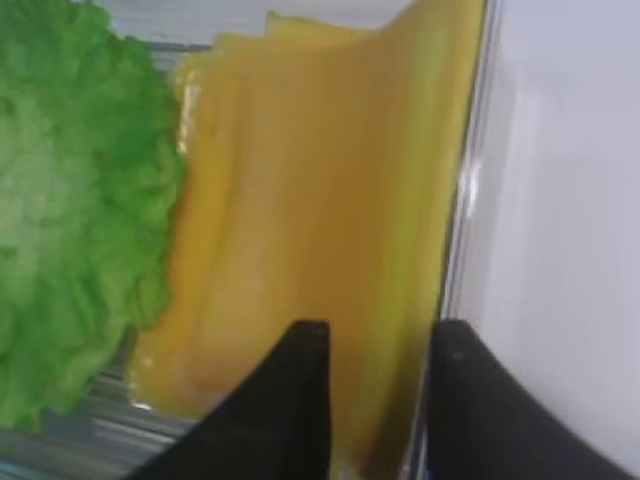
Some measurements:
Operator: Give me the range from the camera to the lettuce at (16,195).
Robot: Somewhere near 22.2 centimeters.
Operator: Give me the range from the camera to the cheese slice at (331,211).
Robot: The camera is 16.5 centimeters from the cheese slice at (331,211).
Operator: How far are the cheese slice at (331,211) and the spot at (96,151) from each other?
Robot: I'd say 7.5 centimeters.
